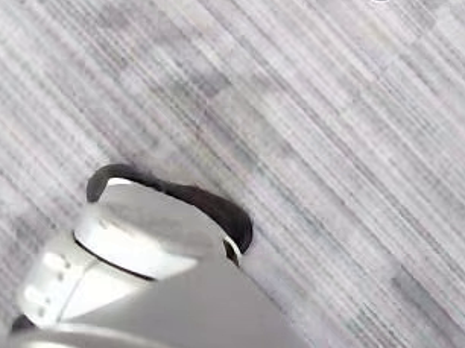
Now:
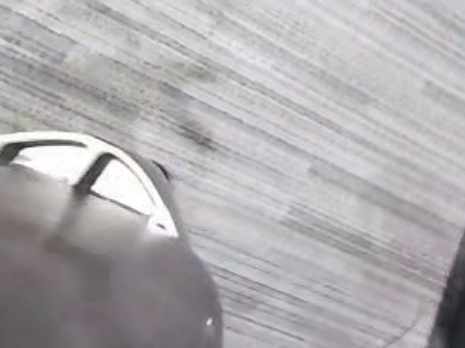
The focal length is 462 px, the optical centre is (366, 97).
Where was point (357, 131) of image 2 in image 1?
[456, 256]
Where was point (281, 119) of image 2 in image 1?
[383, 216]
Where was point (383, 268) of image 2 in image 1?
out of view
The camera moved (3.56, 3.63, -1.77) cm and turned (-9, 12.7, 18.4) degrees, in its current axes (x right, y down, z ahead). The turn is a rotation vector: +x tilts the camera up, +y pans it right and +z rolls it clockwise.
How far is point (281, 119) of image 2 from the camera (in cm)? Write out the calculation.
In image 1: (383, 216)
Lens distortion: small
Corrected for the turn = (383, 216) rotated by (9, -12.7, -18.4) degrees = (307, 148)
Disparity in y = 148 − 119 = 29 px
Pixels from centre = 148 − 97 = 51 px
Depth = (focal length × move down − pixels from centre × move ahead) ÷ disparity = (462 × 3.63 − 51 × (-1.77)) ÷ 29 = (1677.06 − (-90.27)) ÷ 29 = 1767.33 ÷ 29 = 60.9 cm
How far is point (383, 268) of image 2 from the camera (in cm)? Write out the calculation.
In image 1: out of view, so can't triangulate
Depth ≈ 63.3 cm
